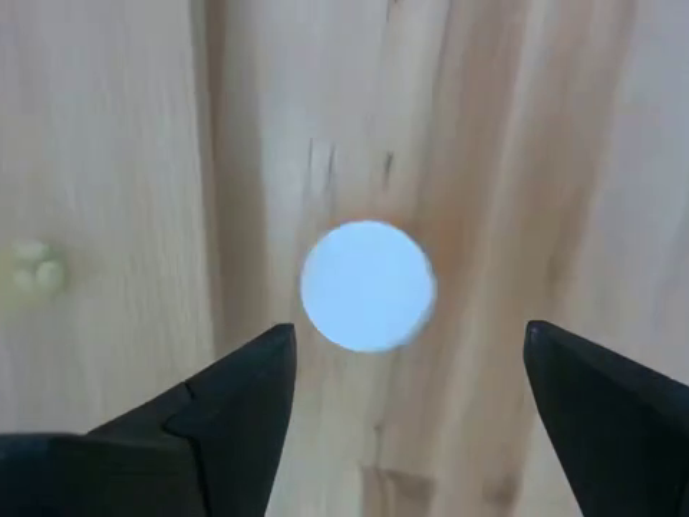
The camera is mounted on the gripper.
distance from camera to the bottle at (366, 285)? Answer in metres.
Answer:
roughly 0.16 m
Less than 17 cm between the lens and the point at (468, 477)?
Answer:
no
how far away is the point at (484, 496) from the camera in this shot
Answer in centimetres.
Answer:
roughly 24 cm
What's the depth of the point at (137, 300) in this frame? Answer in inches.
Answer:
roughly 8 in
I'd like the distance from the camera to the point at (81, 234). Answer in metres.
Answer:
roughly 0.19 m
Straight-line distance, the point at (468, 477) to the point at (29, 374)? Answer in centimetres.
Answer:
roughly 21 cm
